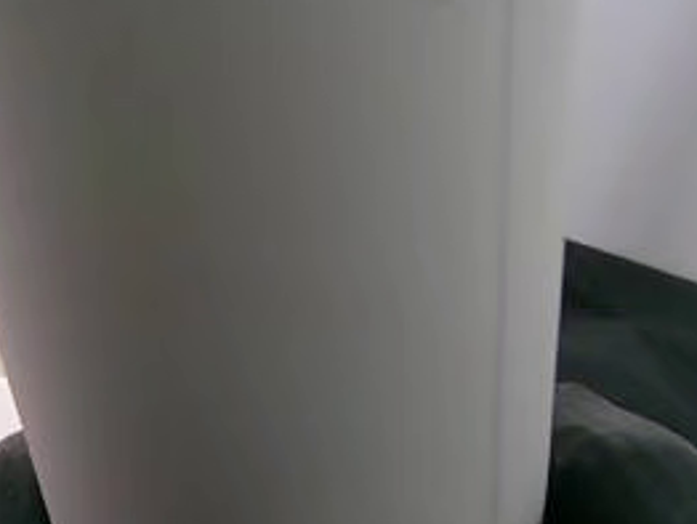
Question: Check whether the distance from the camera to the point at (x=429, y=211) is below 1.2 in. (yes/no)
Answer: no

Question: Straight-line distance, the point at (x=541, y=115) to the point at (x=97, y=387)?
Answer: 1.1 in

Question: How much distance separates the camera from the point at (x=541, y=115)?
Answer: 2.4 in

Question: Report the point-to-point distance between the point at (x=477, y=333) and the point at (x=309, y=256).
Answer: 0.4 in

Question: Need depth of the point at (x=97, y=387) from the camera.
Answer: 2.3 in

